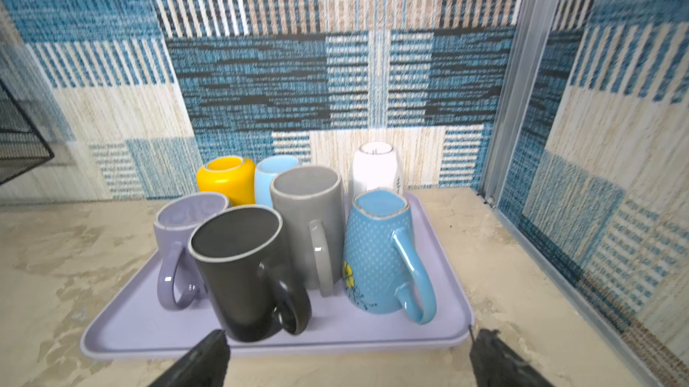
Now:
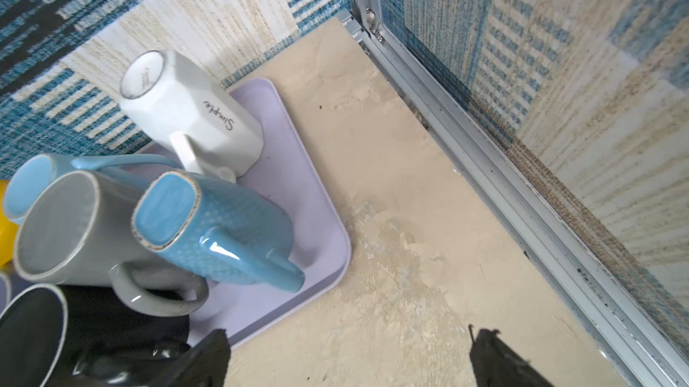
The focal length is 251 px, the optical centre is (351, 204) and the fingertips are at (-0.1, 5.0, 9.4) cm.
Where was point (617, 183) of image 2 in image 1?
out of view
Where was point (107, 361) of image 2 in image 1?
[283, 270]
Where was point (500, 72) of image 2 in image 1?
[621, 257]
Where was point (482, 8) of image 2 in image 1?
[608, 210]
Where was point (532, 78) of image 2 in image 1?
[658, 265]
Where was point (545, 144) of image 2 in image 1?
[674, 330]
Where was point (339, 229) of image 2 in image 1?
[461, 305]
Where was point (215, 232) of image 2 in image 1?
[403, 232]
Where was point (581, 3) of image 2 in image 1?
out of view
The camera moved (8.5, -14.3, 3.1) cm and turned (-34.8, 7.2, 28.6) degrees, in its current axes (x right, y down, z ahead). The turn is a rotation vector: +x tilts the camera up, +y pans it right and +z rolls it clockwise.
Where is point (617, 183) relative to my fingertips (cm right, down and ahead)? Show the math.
In image 1: out of view, so can't triangulate
Depth ~ 17.5 cm
Right of the camera ~ 18.7 cm
Down from the camera ~ -1.4 cm
Offset = (right, down, depth) - fingertips = (18.7, -1.4, 17.5) - (-0.1, 5.0, 9.4) = (18.8, -6.4, 8.1) cm
Between the fingers? no
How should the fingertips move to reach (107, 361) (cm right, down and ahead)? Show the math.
In image 1: (283, 270)
Lens distortion: small
Corrected for the turn = (283, 270) rotated by (34.8, -7.2, -28.6) degrees = (252, 153)
Parallax in y = 153 - 361 = -208 px
Pixels from centre = 153 - 204 = -51 px
Depth = (focal length * move down - pixels from centre * move ahead) / parallax = (251 * (-14.3) - (-51) * 3.1) / (-208) = (-3589.3 - (-158.1)) / (-208) = -3431.2 / (-208) = 16.5 cm
Right of the camera ~ -16.1 cm
Down from the camera ~ 9.7 cm
Offset = (right, down, depth) - fingertips = (-16.1, 9.7, 16.5) - (-0.1, 5.0, 9.4) = (-16.0, 4.7, 7.1) cm
Between the fingers? no
